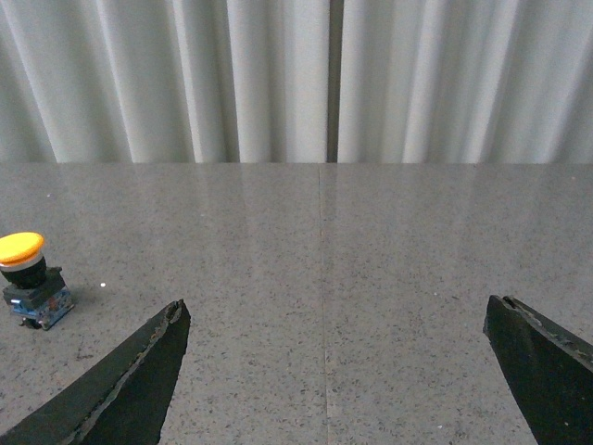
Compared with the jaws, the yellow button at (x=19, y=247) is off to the left.
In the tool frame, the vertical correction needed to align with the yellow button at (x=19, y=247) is 9.0 centimeters down.
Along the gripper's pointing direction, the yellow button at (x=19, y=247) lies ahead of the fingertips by 16.5 centimeters.
